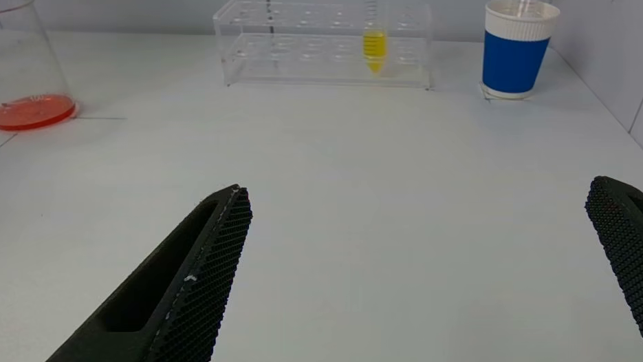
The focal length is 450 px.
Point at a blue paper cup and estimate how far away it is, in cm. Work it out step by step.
Position in the image: (516, 34)
Edges: (517, 98), (522, 17)
Size in pixels = √((522 − 517)² + (98 − 17)²) = 81 px
True size ≈ 8.9 cm
Distance = focal length × true size ÷ size in pixels = 450 × 8.9 ÷ 81 = 49.4 cm
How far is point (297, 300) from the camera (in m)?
0.27
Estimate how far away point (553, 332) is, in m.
0.26
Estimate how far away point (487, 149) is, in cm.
41.6
